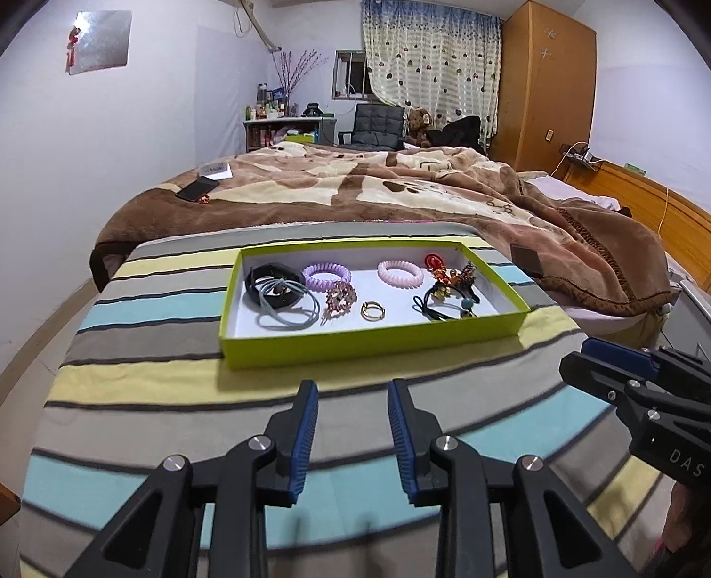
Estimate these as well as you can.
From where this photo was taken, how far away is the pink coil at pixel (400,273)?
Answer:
343 millimetres
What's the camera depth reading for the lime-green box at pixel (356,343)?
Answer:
214 millimetres
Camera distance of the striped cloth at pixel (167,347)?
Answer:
214 millimetres
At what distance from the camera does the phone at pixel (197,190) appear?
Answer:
761 millimetres
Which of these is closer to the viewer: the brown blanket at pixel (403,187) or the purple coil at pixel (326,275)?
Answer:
the purple coil
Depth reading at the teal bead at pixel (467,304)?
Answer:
286 millimetres
